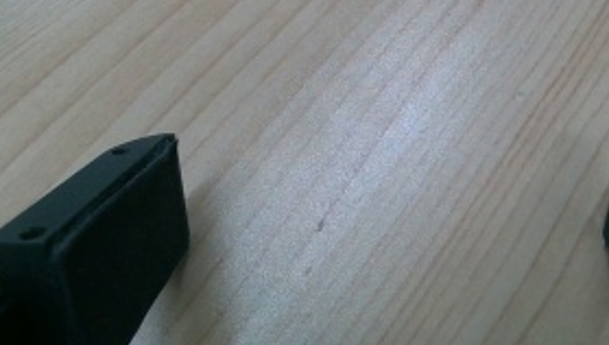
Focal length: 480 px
(1) What's the depth of the bare wooden table at (396, 66) in this frame? A rough figure will do. Spell it out.
Solution: one hundred seventeen millimetres
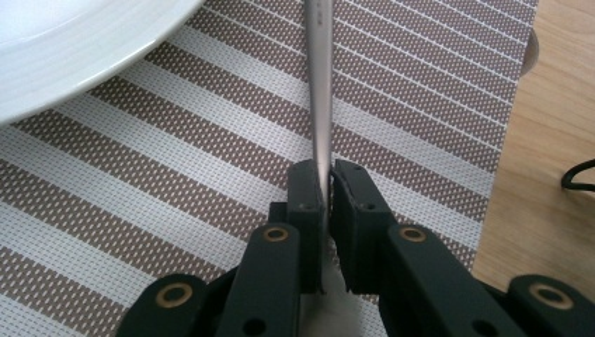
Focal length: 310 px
(2) What's the depth of the thin metal utensil handle at (319, 91) in this frame? A rough figure will do. Spell it out.
Solution: one hundred twenty-three millimetres
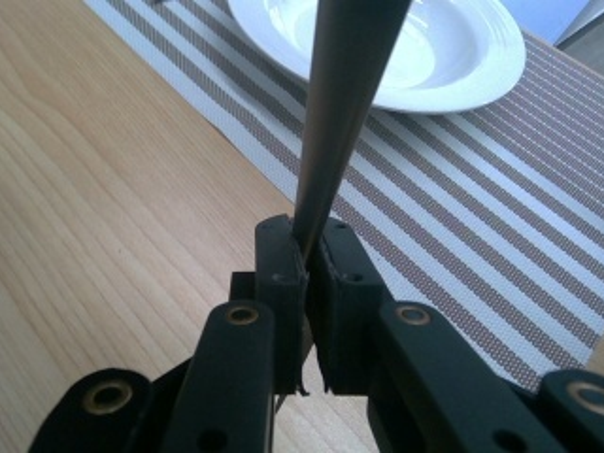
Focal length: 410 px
(3) What's the depth of the white round ceramic plate at (450, 57) in this frame? A rough figure will do. Spell it out.
Solution: three hundred nine millimetres
